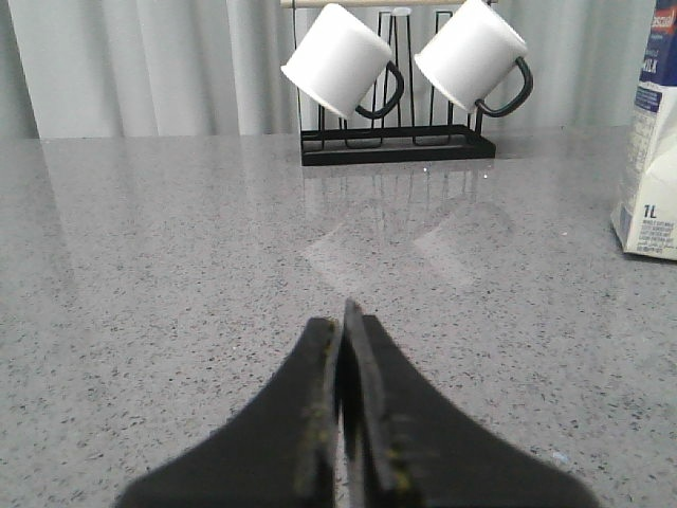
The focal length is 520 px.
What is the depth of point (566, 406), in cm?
22.5
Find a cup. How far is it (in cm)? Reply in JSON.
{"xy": [340, 58], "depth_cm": 51.7}
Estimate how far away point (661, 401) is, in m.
0.226
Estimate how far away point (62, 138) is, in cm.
76.8
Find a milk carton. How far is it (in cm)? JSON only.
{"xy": [645, 214], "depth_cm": 33.8}
